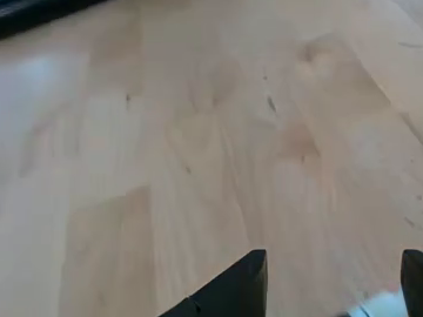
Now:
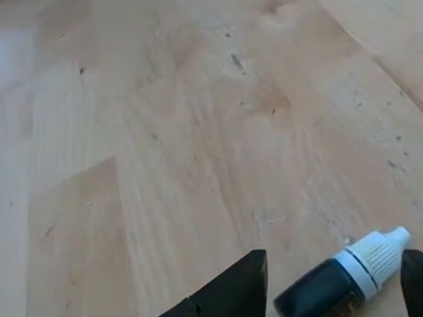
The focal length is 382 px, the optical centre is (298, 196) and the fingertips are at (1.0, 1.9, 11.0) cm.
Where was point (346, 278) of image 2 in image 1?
out of view
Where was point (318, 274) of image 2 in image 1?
out of view
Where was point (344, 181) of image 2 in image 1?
[364, 234]
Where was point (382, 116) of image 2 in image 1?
[405, 174]
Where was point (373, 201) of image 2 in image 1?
[389, 258]
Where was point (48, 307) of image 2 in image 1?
out of view
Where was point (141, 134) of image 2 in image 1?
[176, 165]
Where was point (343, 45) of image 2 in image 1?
[373, 98]
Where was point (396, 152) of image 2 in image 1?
[416, 211]
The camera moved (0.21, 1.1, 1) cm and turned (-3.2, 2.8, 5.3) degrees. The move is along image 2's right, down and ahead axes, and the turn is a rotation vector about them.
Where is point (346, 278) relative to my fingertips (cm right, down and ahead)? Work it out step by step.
Match in image 1: out of view, so can't triangulate
Depth by eye ~ 11.4 cm
Right of the camera = (x - centre x) * depth / focal length = (346 - 298) * 11.4 / 382 = 1.4 cm
Down from the camera = (y - centre y) * depth / focal length = (278 - 196) * 11.4 / 382 = 2.4 cm
From the fingertips = (right, down, depth) - fingertips = (1.4, 2.4, 11.4) - (1.0, 1.9, 11.0) = (0.4, 0.5, 0.4) cm
Would closing now pinch that exact spot? yes
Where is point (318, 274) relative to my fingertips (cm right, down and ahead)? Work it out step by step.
Match in image 1: out of view, so can't triangulate
Depth by eye ~ 11.7 cm
Right of the camera = (x - centre x) * depth / focal length = (318 - 298) * 11.7 / 382 = 0.6 cm
Down from the camera = (y - centre y) * depth / focal length = (274 - 196) * 11.7 / 382 = 2.4 cm
From the fingertips = (right, down, depth) - fingertips = (0.6, 2.4, 11.7) - (1.0, 1.9, 11.0) = (-0.4, 0.5, 0.7) cm
Would closing now pinch that exact spot? maybe
